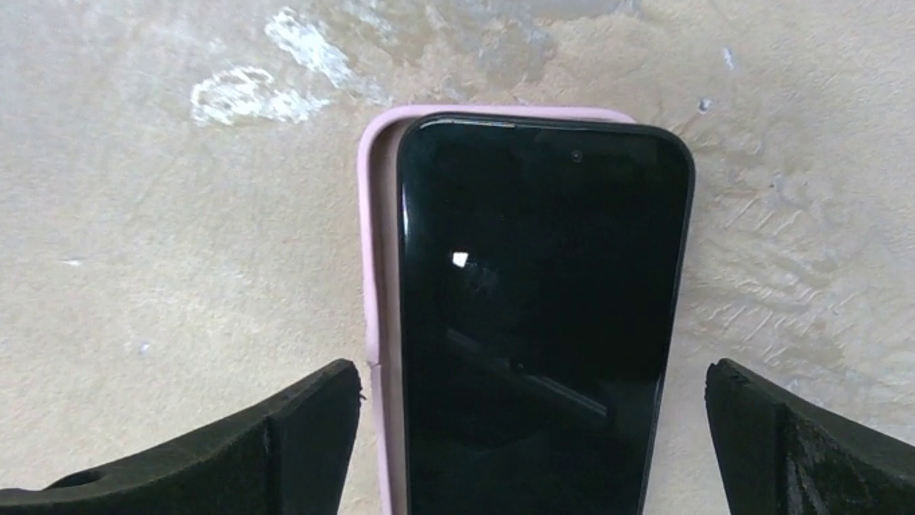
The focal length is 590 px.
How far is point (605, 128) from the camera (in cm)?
13.2
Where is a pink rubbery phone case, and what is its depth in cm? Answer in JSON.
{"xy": [380, 150], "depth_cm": 15.0}
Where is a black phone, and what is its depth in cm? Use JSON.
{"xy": [546, 201], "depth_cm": 13.6}
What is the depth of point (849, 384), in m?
0.192
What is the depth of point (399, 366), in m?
0.161
